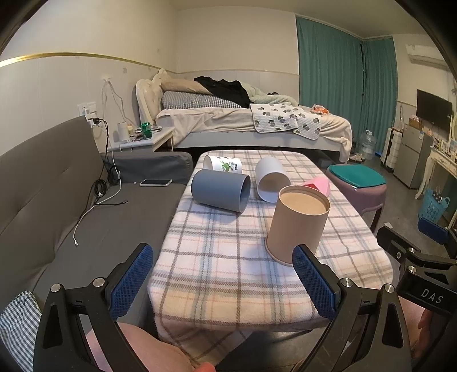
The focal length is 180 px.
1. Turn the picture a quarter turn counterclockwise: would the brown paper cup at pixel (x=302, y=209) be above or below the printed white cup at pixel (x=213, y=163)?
above
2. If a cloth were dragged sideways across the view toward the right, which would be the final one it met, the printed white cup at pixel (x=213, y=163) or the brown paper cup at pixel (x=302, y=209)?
the brown paper cup
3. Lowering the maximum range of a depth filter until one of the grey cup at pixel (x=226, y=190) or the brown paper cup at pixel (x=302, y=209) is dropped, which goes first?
the grey cup
